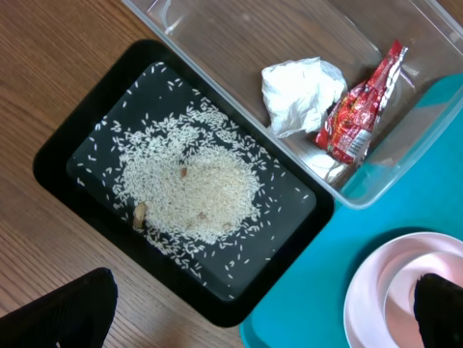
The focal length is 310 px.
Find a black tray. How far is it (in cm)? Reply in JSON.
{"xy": [224, 300], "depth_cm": 36.5}
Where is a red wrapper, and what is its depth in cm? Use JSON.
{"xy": [344, 135], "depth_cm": 32.8}
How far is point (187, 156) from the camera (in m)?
0.354
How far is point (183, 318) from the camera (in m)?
0.366
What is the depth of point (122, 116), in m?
0.348
